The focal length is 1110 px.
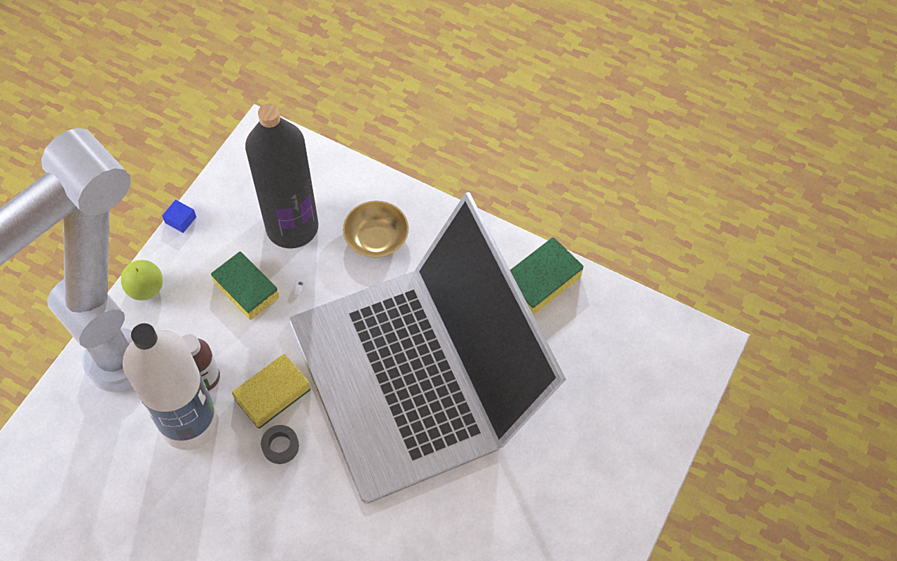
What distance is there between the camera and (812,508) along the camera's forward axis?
7.858 ft

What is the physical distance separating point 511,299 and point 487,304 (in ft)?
0.204

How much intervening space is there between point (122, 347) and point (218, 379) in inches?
5.93

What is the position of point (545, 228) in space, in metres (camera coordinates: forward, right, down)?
(2.714, 0.237, -0.126)

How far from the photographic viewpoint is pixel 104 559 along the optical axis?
1580mm

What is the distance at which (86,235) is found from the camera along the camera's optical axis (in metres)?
1.400

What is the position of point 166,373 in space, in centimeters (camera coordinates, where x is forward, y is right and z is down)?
(144.6, -36.7, 12.1)

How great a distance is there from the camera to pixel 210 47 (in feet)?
9.715

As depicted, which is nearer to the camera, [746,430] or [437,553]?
[437,553]

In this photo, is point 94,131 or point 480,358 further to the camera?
point 94,131

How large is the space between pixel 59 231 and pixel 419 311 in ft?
4.261

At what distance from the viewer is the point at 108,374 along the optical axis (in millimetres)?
1676

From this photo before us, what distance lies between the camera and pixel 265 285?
175.4cm

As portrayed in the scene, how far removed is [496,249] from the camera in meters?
1.607

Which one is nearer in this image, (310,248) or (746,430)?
(310,248)

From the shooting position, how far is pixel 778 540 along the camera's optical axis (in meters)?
2.361

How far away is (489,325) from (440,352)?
12.3 centimetres
